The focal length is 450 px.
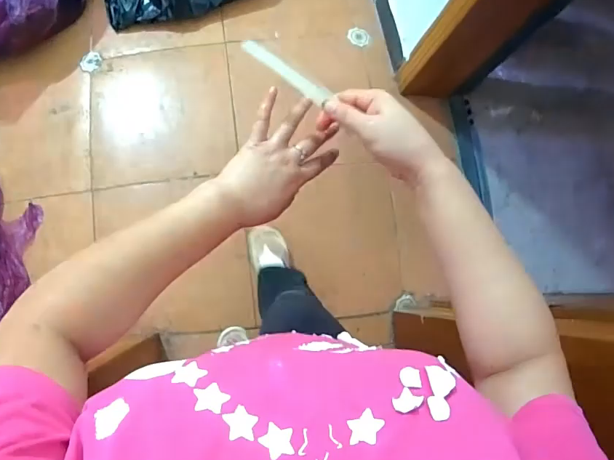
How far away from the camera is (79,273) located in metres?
0.315

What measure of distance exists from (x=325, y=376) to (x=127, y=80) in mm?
1467

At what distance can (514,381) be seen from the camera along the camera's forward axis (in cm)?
34.7

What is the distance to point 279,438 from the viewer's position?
0.243m

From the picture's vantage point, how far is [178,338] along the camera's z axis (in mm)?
1335

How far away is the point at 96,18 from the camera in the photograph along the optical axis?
1.425 m

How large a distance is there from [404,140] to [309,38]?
4.234 feet

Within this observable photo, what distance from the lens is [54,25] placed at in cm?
132.3

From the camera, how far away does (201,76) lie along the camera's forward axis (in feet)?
4.890

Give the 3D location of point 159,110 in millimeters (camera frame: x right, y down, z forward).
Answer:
(-494, -419, 1449)

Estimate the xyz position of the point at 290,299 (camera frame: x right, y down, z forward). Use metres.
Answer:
(-0.032, 0.137, 0.883)

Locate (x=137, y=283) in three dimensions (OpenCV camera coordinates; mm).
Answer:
(-140, 44, 353)

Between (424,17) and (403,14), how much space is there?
17.3cm

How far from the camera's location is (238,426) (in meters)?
0.241

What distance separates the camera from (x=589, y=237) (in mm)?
1684

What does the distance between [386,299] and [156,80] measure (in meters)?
1.091
